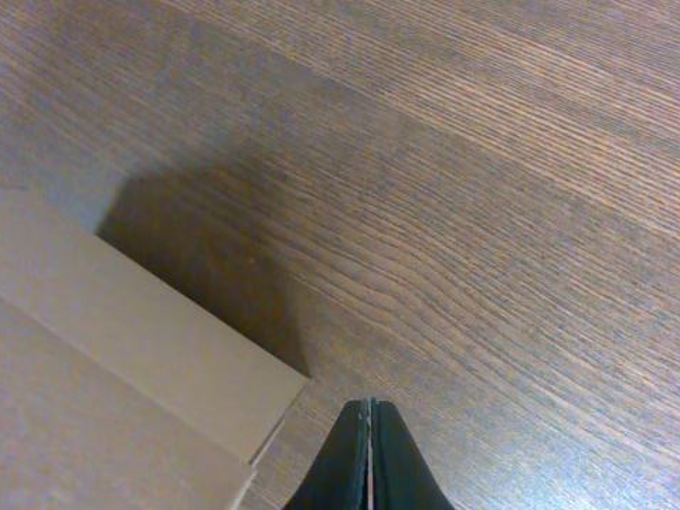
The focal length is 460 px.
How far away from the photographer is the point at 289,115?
25.9 cm

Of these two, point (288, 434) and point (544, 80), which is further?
point (288, 434)

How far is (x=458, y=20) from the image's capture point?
0.234 m

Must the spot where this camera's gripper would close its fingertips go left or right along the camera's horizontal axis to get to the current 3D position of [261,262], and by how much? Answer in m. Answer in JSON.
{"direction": "left", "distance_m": 0.049}

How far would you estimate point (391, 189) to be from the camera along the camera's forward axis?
240 mm

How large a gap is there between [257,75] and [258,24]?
30 mm

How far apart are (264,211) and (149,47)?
13.1cm

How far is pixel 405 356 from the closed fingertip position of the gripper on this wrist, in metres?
0.143

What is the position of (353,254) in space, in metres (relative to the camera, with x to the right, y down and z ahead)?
(0.008, 0.000, 0.244)

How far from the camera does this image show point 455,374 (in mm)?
226

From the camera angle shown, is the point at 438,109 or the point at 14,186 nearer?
the point at 438,109

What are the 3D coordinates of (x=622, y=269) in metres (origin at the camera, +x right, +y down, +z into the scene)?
(0.133, 0.007, 0.206)

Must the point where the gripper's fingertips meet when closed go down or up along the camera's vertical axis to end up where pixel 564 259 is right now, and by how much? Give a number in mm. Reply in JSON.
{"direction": "up", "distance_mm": 32}

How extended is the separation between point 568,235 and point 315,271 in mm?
130

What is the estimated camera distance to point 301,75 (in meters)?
0.258

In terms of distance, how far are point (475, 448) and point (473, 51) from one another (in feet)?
0.656

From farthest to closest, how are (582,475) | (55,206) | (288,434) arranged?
(55,206)
(288,434)
(582,475)

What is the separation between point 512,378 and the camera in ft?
0.715

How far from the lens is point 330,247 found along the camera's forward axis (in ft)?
0.814

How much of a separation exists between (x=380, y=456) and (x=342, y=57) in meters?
0.230

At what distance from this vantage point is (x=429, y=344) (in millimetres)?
230

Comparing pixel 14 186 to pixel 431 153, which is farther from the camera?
pixel 14 186

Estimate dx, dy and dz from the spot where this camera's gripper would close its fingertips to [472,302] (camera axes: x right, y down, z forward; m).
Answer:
(0.060, -0.011, 0.130)

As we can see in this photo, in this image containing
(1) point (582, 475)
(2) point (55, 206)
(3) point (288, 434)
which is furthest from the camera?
(2) point (55, 206)

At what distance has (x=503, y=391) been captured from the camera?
0.219m

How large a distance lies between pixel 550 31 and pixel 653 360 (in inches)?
6.53

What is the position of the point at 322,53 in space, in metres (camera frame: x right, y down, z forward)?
(-0.009, -0.112, 0.256)
